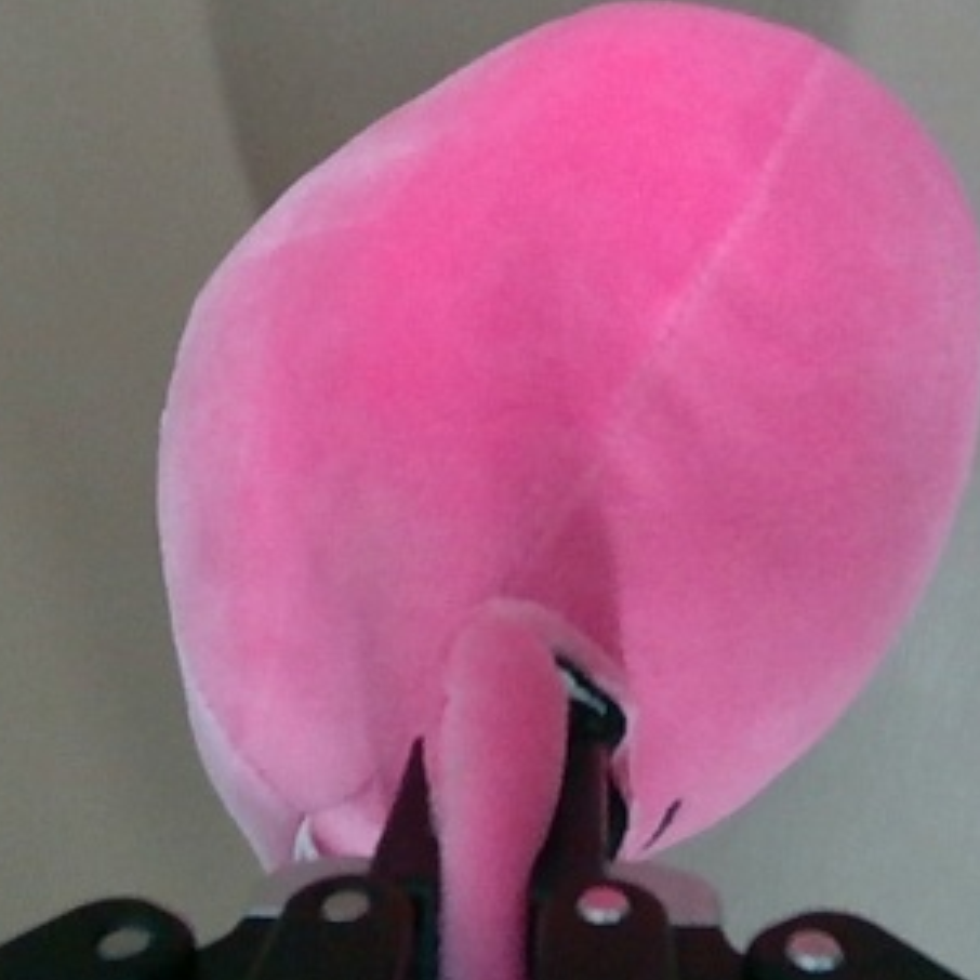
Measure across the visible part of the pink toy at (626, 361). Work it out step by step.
Actual span: about 14.3 cm
Edges: (261, 854), (848, 62)
Apparent span = sqrt((848 - 261)^2 + (854 - 62)^2) = 986 px
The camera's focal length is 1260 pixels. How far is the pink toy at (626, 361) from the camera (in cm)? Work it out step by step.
Distance from the camera = focal length * actual span / apparent span = 1260 * 14.3 / 986 = 18.3 cm
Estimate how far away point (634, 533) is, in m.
0.167
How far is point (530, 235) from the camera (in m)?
0.173
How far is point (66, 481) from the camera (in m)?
0.371
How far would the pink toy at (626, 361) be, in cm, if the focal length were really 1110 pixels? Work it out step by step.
Distance from the camera = focal length * actual span / apparent span = 1110 * 14.3 / 986 = 16.1 cm
